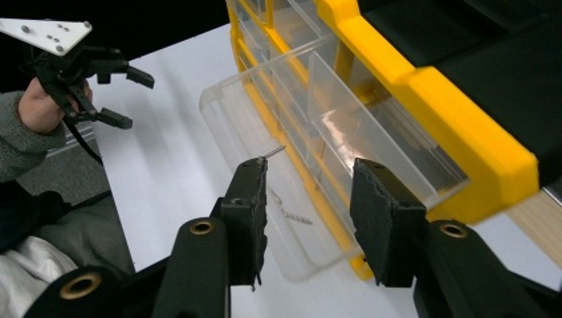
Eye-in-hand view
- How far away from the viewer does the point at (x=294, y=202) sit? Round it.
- 44 cm
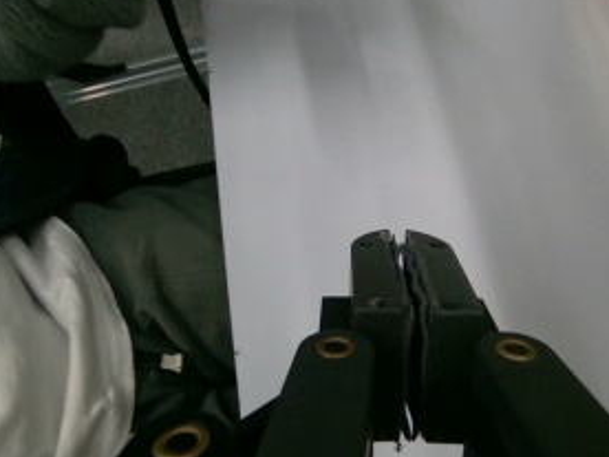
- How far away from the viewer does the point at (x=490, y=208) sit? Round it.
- 26 cm
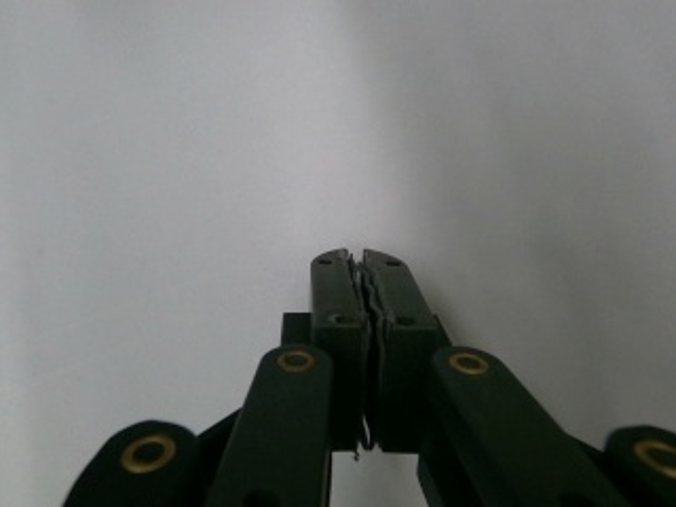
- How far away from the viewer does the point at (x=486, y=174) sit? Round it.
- 12 cm
